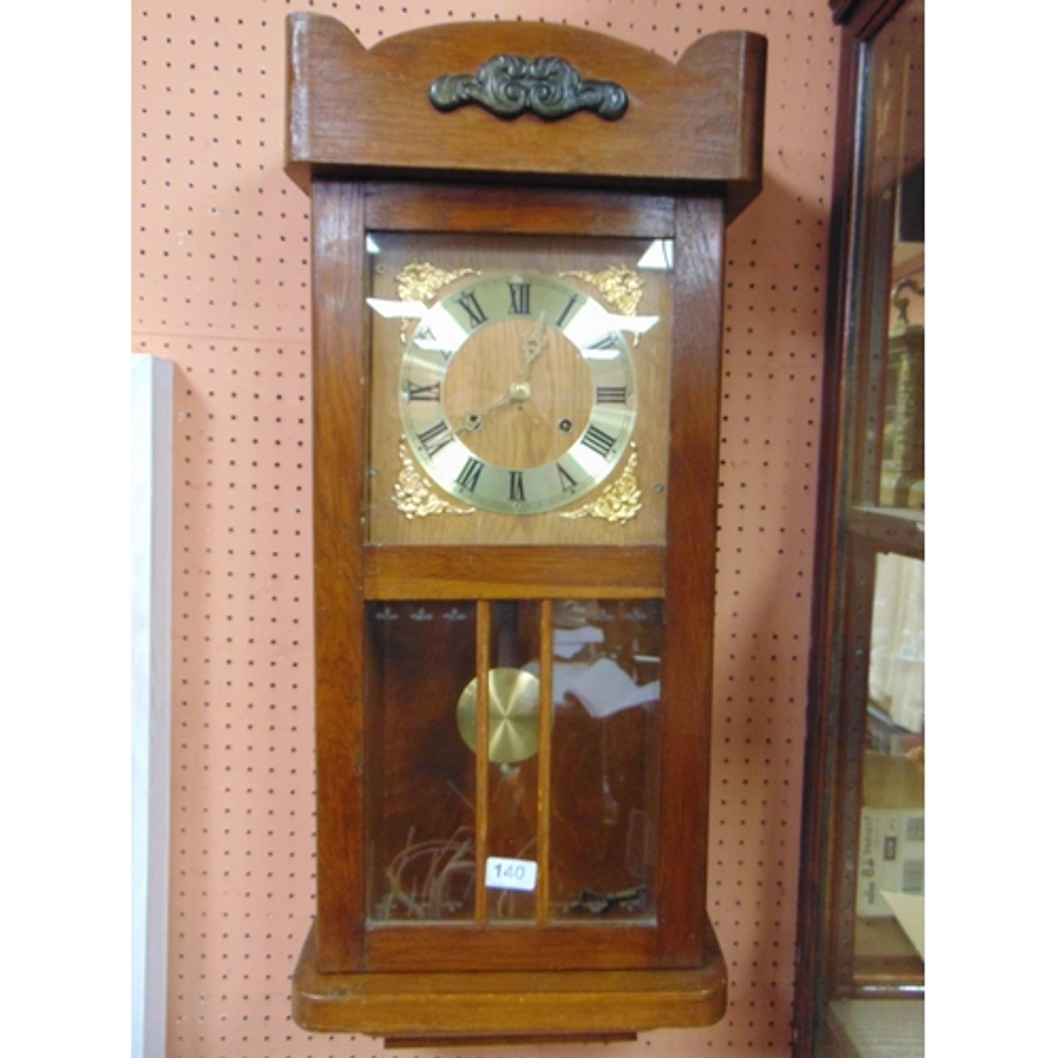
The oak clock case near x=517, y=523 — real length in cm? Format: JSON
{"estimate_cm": 75.3}

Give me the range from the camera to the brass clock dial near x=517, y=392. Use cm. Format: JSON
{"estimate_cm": 88.8}

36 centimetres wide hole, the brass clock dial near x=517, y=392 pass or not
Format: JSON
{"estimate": true}

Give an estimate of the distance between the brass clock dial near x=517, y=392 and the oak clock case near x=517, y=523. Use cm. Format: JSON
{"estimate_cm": 9.9}

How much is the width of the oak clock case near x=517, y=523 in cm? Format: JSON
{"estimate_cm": 29.8}

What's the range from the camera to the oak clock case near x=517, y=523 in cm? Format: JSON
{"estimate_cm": 88.3}

